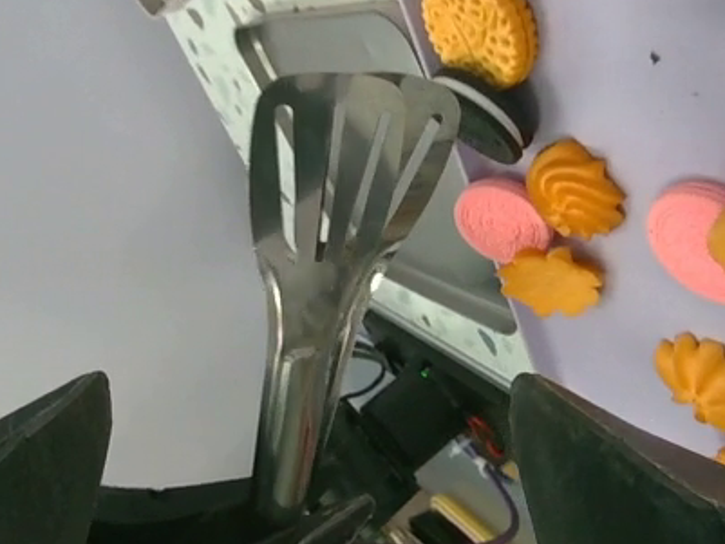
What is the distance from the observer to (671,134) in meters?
0.23

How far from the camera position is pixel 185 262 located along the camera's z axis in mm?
705

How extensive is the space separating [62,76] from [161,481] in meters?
0.44

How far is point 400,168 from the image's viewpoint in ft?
0.65

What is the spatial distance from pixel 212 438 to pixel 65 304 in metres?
0.24

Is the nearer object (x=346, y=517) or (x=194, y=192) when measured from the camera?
(x=346, y=517)

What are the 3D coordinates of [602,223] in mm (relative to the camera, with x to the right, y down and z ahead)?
(87, -18, 265)

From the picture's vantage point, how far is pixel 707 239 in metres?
0.21

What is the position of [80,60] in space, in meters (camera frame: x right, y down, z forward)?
(-0.239, -0.179, 0.593)

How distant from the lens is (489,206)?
0.31 m

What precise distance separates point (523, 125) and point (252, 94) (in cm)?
29.5

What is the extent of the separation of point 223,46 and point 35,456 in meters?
0.44

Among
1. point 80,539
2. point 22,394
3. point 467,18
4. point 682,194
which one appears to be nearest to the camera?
point 80,539

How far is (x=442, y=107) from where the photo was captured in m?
0.20

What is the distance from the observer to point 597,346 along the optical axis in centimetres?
33.7

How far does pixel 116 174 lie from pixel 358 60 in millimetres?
361

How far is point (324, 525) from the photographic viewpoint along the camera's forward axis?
258mm

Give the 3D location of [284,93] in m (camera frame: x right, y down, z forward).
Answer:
(-0.021, -0.047, 0.188)

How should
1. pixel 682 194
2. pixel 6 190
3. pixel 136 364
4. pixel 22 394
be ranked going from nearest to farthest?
1. pixel 682 194
2. pixel 6 190
3. pixel 22 394
4. pixel 136 364

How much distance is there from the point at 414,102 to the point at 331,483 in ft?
1.07

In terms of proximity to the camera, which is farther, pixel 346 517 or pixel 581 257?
pixel 581 257

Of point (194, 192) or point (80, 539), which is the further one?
point (194, 192)

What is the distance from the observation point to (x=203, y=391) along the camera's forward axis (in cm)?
76.4
